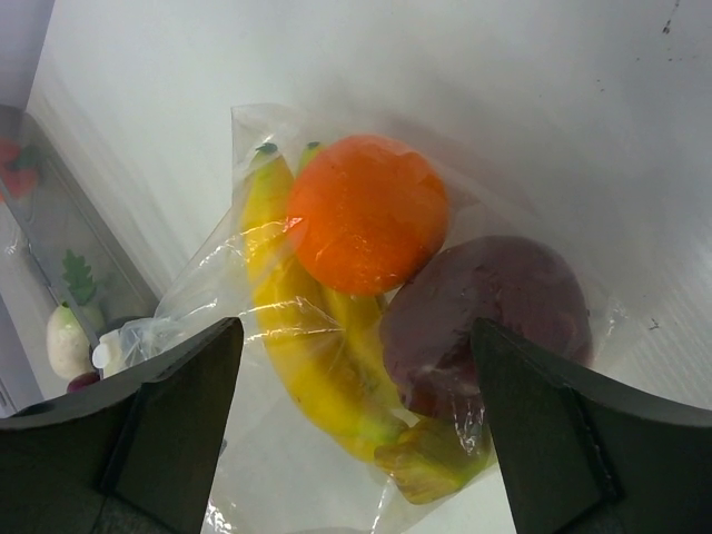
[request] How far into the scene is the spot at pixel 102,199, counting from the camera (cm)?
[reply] I'd say 47.0 cm.
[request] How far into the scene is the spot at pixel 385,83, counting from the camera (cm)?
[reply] I'd say 24.5 cm.
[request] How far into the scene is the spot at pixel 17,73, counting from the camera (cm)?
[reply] I'd say 49.9 cm.
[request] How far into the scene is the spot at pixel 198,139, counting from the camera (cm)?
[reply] I'd say 35.4 cm.
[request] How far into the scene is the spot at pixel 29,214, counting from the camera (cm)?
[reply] I'd say 59.8 cm.
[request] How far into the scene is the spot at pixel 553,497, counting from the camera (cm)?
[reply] I'd say 8.9 cm.
